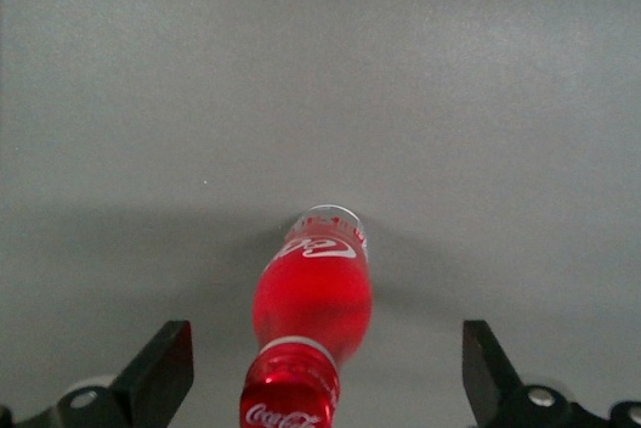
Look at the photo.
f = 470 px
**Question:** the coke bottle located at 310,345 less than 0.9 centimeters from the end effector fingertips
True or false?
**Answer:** False

